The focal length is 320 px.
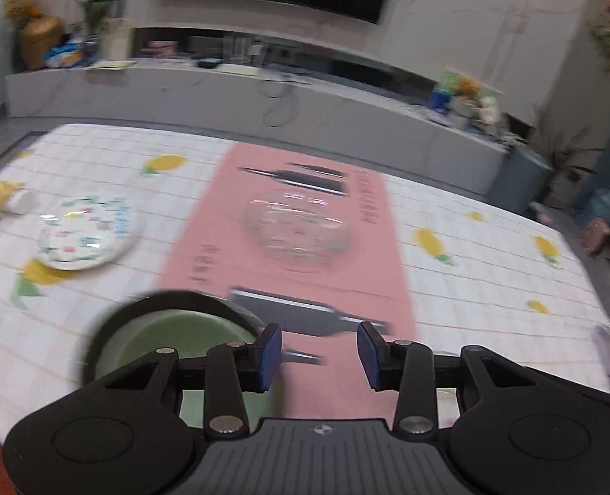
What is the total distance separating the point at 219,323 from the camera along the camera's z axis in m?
0.193

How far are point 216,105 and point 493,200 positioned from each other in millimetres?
1538

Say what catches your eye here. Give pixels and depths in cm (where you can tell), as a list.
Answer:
- flowered white plate (87, 232): 33.1 cm
- clear glass plate (297, 235)
- green bowl (178, 341): 18.7 cm
- pink mat (303, 267): 37.7 cm
- low cabinet (234, 94): 137.5 cm

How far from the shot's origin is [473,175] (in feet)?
5.224

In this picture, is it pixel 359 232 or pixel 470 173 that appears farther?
pixel 470 173

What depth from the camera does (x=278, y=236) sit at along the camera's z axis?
0.406 m

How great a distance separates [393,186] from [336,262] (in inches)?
10.31

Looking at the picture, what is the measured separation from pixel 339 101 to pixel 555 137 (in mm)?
1435

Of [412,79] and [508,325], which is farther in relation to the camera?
[412,79]

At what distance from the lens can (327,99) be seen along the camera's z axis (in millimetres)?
1398

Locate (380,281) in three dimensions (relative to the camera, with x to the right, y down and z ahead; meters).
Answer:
(0.092, 0.042, 0.388)

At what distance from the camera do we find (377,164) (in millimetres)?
1598

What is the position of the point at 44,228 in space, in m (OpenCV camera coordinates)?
(-0.334, -0.026, 0.313)

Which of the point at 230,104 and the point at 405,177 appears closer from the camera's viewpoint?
the point at 230,104

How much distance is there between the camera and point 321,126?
1483 millimetres

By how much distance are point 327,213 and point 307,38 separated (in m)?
1.394

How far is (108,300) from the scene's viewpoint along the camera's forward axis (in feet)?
0.925

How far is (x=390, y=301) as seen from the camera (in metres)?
0.364
